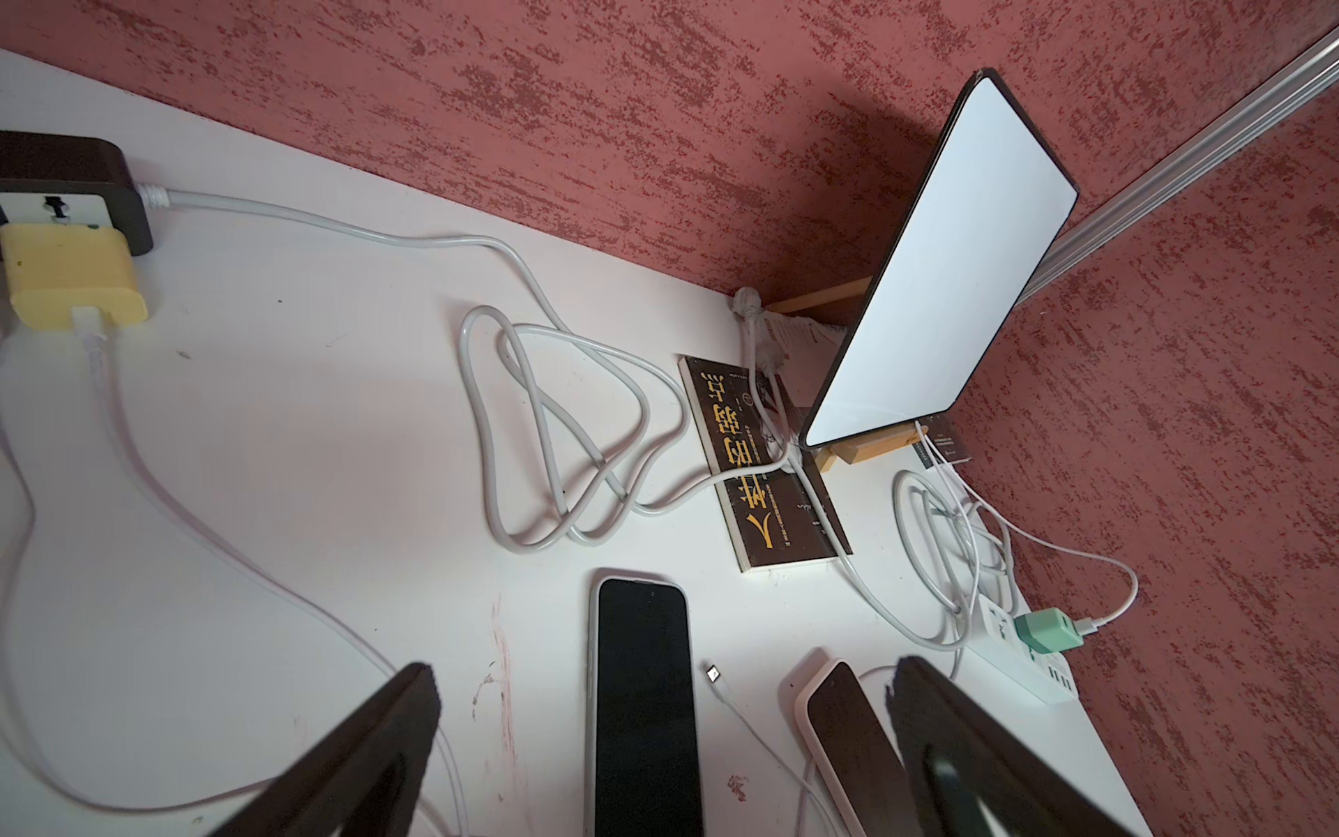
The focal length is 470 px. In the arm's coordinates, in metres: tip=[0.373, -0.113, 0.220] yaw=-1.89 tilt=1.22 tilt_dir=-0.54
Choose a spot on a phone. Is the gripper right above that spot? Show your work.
Phone: pixel (644, 777)
Spot straight below the gripper: (444, 769)
Offset right in the image ≈ 0.108 m
Offset up in the image ≈ 0.001 m
Image right, in the arm's axes = (cos(yaw), sin(yaw)) = (cos(-1.89), sin(-1.89)) = (-0.314, -0.949)
Image up, in the arm's axes = (-sin(yaw), cos(yaw)) = (0.949, -0.314)
Move = offset right * image right + offset up * image up = 0.108 * (-0.314, -0.949) + 0.001 * (0.949, -0.314) = (-0.033, -0.103) m
New position = tip + move = (0.373, -0.113) + (-0.033, -0.103) = (0.340, -0.216) m
Length of the move = sqrt((-0.033)^2 + (-0.103)^2) = 0.108 m
Lined up (within 0.02 m)? 0.108 >= 0.02, so no
